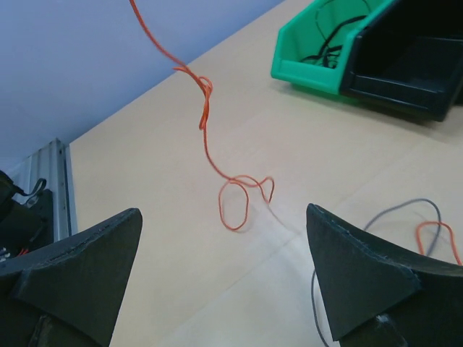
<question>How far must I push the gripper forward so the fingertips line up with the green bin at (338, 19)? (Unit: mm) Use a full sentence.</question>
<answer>In the gripper's forward direction, the gap from the tips to the green bin at (338, 19) measures 392mm.</answer>
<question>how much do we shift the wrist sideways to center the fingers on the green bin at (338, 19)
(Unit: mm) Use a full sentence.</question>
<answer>The lateral offset of the green bin at (338, 19) from the gripper fingertips is 173mm to the right.</answer>
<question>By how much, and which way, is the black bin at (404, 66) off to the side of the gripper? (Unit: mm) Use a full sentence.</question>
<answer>Centering the tool tip on the black bin at (404, 66) calls for a sideways translation of 233mm to the right.</answer>
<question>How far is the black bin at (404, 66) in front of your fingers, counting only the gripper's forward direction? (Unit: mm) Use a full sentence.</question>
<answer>The approach-axis offset between the TCP and the black bin at (404, 66) is 268mm.</answer>
